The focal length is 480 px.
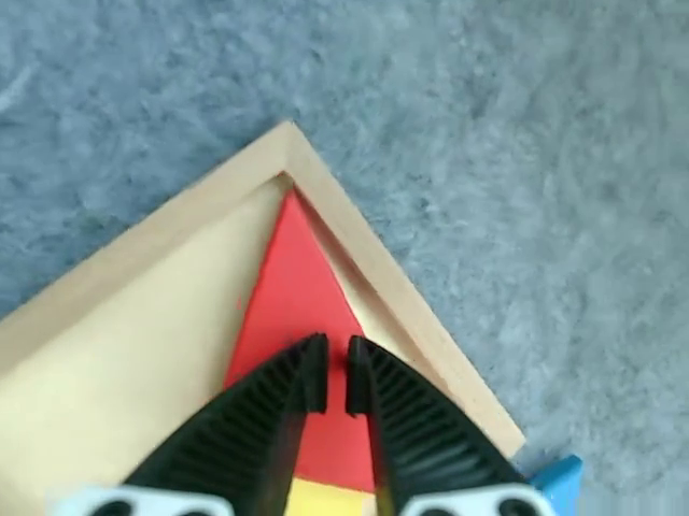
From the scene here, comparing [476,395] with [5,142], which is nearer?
[5,142]

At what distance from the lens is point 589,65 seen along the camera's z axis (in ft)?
0.529

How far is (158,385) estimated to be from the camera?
0.418 feet

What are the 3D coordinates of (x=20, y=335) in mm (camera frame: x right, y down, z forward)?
(-79, 18, 115)

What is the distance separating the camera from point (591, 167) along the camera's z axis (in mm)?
164

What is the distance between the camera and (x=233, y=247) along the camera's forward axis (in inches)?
5.15

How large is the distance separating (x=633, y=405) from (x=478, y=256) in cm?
8.3

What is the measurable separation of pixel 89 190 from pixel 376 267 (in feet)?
0.251

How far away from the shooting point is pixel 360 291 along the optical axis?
5.59 inches

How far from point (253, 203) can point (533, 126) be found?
9.3 centimetres

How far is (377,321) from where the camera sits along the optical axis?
143 millimetres

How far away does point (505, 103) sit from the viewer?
0.153m

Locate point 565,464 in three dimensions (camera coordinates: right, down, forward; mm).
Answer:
(70, 69, 163)

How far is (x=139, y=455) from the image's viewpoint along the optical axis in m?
0.127

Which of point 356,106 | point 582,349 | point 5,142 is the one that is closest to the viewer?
point 5,142

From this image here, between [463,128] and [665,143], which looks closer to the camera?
[463,128]

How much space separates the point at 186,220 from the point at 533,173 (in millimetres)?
108

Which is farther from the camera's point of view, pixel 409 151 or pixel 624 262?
pixel 624 262

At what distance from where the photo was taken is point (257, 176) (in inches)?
5.07

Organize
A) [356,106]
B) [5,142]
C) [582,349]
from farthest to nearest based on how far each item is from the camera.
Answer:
[582,349]
[356,106]
[5,142]

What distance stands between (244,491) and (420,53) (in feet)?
0.406

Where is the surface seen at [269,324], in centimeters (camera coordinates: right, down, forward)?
(-2.3, 1.8, 13.0)

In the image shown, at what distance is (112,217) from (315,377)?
0.215 ft
